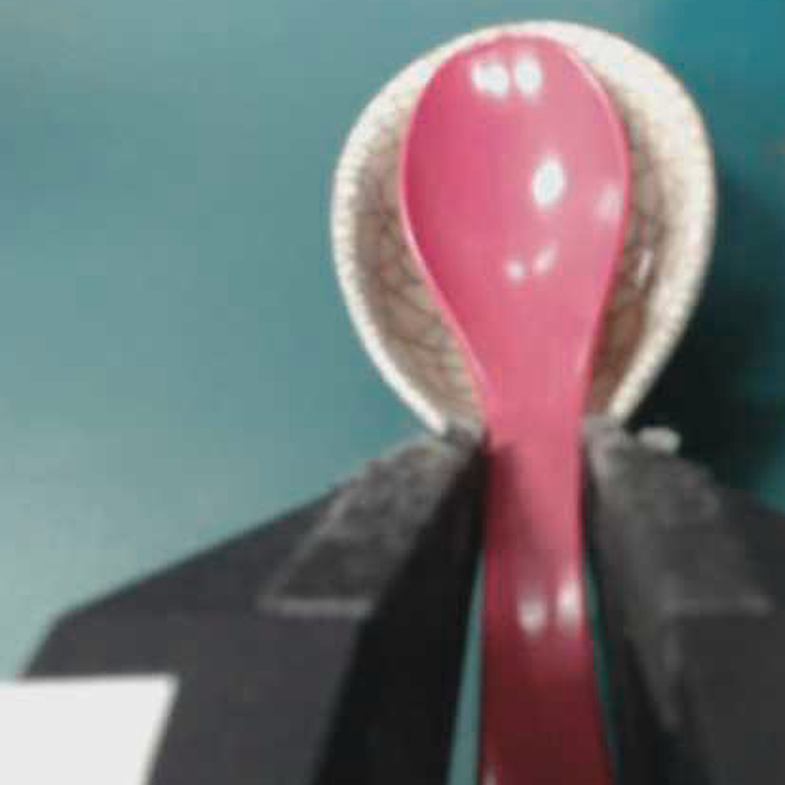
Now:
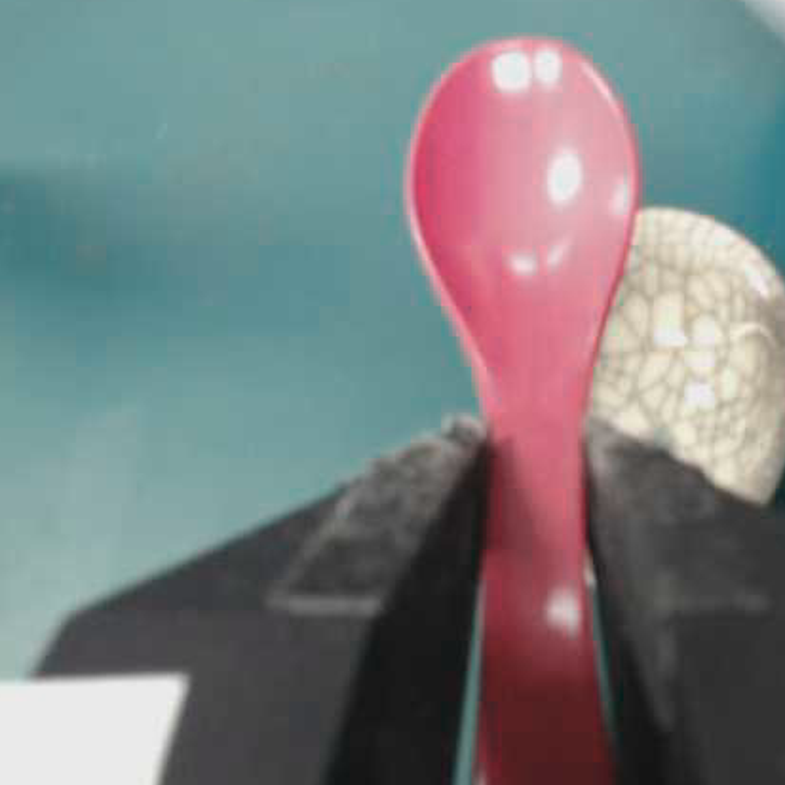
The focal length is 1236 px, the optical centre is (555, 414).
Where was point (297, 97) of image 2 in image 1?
out of view
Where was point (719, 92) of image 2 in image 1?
out of view
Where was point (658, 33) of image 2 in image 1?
out of view
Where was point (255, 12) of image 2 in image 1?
out of view
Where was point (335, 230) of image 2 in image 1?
[172, 79]
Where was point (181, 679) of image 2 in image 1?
on the gripper
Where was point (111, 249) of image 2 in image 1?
out of view
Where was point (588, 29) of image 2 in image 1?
out of view
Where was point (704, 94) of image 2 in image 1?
out of view
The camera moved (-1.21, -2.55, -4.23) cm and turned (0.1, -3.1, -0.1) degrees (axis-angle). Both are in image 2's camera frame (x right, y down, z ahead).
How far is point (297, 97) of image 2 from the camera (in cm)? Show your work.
Match in image 1: out of view, so can't triangulate
Depth: about 34.0 cm
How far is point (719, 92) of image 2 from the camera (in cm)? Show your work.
Match in image 1: out of view, so can't triangulate
Depth: about 31.2 cm
